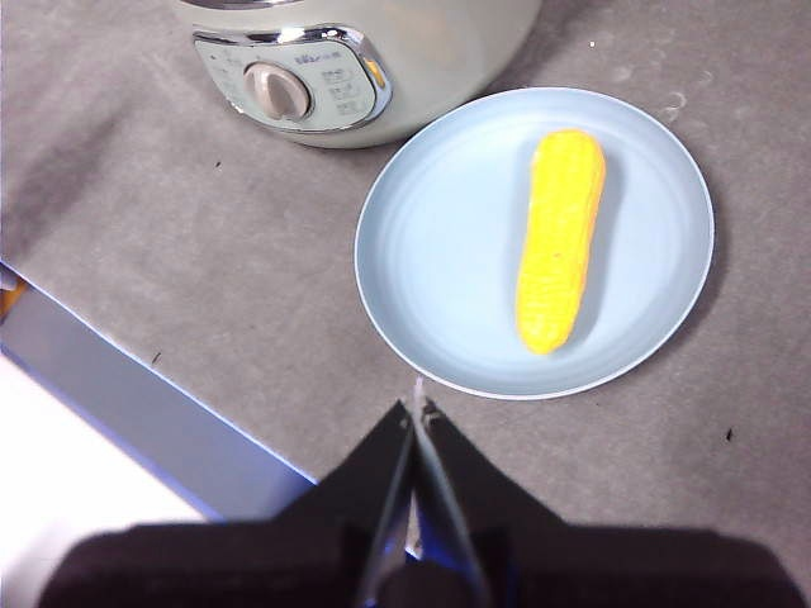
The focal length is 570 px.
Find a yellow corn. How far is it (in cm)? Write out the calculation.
Position in the image: (567, 161)
Opposite edges: (526, 237), (589, 245)
Span in the image = √((589 - 526)² + (245 - 237)²) = 64 px
Physical span ≈ 3.3 cm
Depth = focal length · physical span / span in the image = 570 · 3.3 / 64 = 29.4 cm
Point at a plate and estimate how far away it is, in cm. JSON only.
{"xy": [444, 215], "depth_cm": 36.6}
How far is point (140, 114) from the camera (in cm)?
49.5
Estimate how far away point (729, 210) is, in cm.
32.1
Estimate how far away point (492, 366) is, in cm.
31.6
